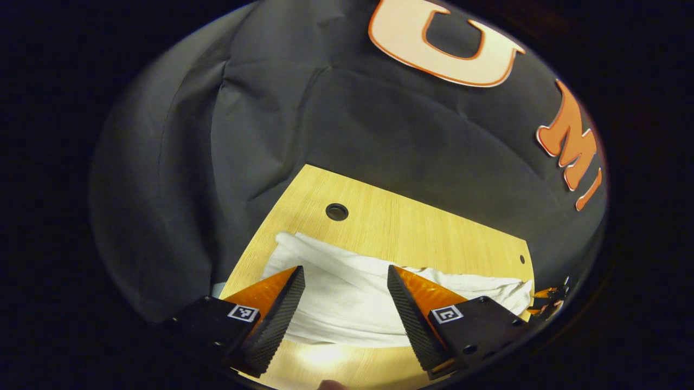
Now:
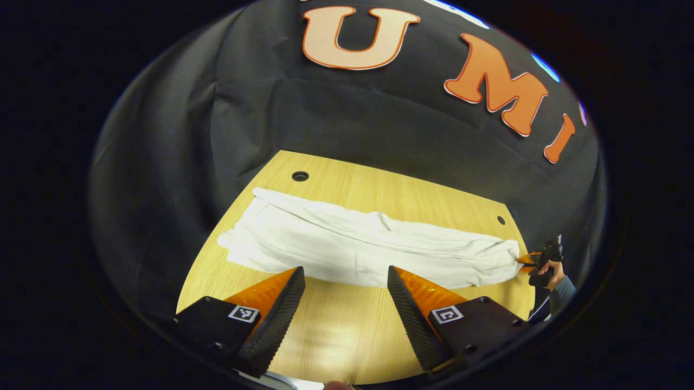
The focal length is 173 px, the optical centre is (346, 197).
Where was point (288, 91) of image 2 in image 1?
[334, 88]
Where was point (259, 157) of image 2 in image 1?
[280, 175]
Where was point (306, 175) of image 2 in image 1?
[344, 211]
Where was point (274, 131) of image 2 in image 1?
[302, 141]
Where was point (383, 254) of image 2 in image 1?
hidden
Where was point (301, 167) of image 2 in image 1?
[337, 197]
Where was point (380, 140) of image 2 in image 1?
[444, 175]
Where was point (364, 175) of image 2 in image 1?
[411, 211]
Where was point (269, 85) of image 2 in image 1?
[307, 75]
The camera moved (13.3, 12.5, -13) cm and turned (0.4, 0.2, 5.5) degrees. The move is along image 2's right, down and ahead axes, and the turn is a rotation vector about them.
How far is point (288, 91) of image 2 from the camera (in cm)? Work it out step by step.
Match in image 1: (334, 88)
Lens distortion: too large to triangulate
Depth ≈ 43.7 cm
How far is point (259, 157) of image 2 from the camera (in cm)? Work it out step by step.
Match in image 1: (280, 175)
Lens distortion: too large to triangulate
Depth ≈ 58.6 cm
